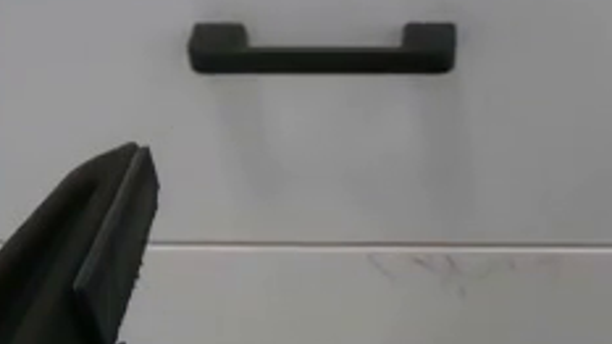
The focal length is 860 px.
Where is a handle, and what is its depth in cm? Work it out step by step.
Location: (224, 53)
Edges: (187, 48), (455, 48)
Span in pixels = 455 − 187 = 268 px
True span ≈ 9.9 cm
Distance from the camera = focal length × true span / span in pixels = 860 × 9.9 / 268 = 31.8 cm
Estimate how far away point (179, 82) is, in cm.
34.4
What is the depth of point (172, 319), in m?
0.429
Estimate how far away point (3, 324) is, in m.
0.095
